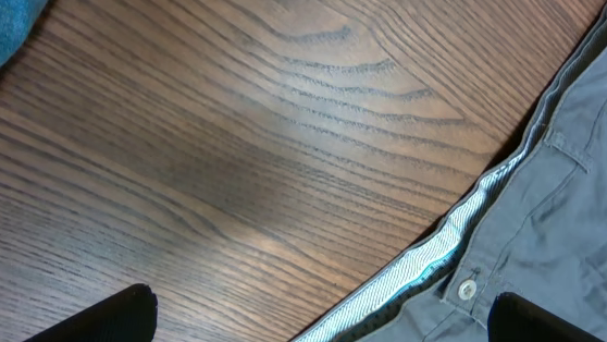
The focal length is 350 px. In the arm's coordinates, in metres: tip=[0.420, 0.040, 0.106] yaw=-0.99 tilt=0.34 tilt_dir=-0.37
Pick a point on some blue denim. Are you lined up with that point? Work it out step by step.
Blue denim: at (11, 2)
Going straight down, the gripper lands at: (267, 189)
Offset right in the picture ≈ -0.095 m
Offset up in the picture ≈ 0.086 m
Picture right, in the arm's axes = (cos(yaw), sin(yaw)) = (cos(-0.99), sin(-0.99)) = (0.549, -0.836)
Picture up, in the arm's axes = (-sin(yaw), cos(yaw)) = (0.836, 0.549)
Move = offset right × picture right + offset up × picture up = -0.095 × (0.549, -0.836) + 0.086 × (0.836, 0.549) = (0.020, 0.127) m
New position = tip + move = (0.420, 0.040) + (0.020, 0.127) = (0.440, 0.167) m
Distance to move = √(0.020² + 0.127²) = 0.129 m
Lined up (within 0.02 m)? 0.129 ≥ 0.02, so no
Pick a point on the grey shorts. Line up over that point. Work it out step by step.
Grey shorts: at (555, 234)
Going straight down, the gripper lands at: (267, 189)
Offset right in the picture ≈ 0.219 m
Offset up in the picture ≈ -0.052 m
Picture right, in the arm's axes = (cos(yaw), sin(yaw)) = (cos(-0.99), sin(-0.99)) = (0.549, -0.836)
Picture up, in the arm's axes = (-sin(yaw), cos(yaw)) = (0.836, 0.549)
Move = offset right × picture right + offset up × picture up = 0.219 × (0.549, -0.836) + (-0.052) × (0.836, 0.549) = (0.077, -0.212) m
New position = tip + move = (0.420, 0.040) + (0.077, -0.212) = (0.497, -0.172) m
Distance to move = √(0.077² + (-0.212)²) = 0.226 m
Lined up already (within 0.02 m)? 0.226 ≥ 0.02, so no
